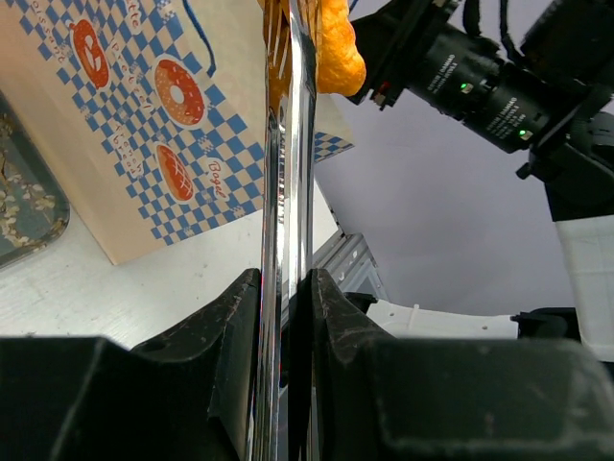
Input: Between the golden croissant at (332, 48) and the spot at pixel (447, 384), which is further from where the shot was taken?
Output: the golden croissant at (332, 48)
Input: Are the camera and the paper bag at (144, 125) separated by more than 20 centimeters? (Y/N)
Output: Y
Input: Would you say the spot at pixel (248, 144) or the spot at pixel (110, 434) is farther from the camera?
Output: the spot at pixel (248, 144)
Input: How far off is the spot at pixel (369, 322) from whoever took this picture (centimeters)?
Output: 9.1 centimeters
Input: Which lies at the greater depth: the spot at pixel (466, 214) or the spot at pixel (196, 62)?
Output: the spot at pixel (466, 214)
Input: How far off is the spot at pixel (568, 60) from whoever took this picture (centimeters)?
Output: 25.1 centimeters
